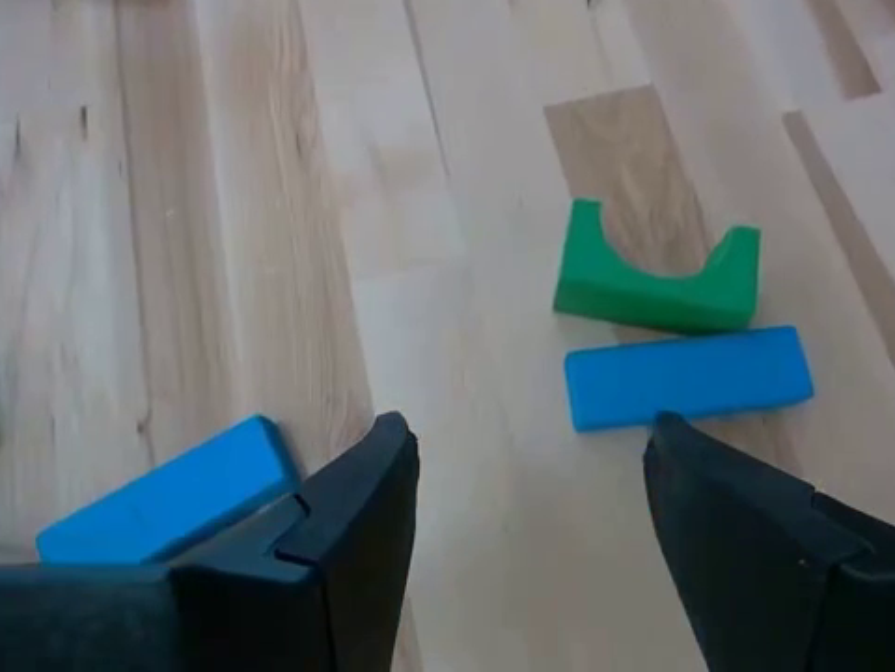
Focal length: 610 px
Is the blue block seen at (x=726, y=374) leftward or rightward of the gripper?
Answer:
Right
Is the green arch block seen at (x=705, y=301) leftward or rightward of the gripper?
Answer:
Right
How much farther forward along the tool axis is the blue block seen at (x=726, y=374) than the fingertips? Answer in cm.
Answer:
7.9 cm
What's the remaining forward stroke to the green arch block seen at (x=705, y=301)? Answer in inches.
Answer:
3.2 in
